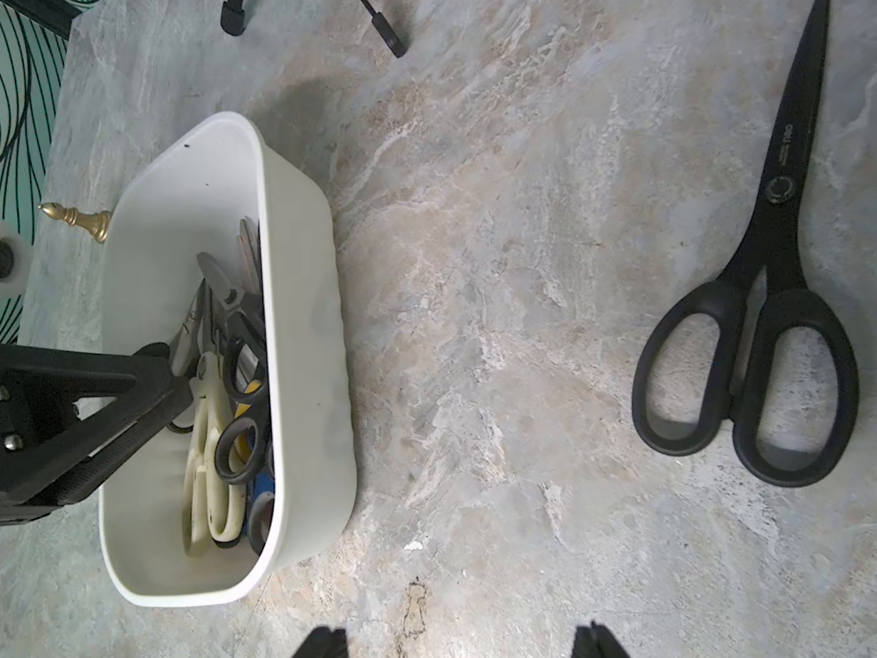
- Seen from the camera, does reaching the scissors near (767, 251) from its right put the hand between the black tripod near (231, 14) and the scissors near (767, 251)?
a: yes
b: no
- b
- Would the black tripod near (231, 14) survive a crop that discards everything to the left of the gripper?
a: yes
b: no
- b
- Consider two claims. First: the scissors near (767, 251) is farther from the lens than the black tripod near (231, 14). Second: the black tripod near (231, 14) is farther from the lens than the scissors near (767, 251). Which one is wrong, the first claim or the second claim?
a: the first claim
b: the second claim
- a
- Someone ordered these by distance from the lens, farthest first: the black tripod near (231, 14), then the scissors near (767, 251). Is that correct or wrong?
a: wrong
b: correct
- b
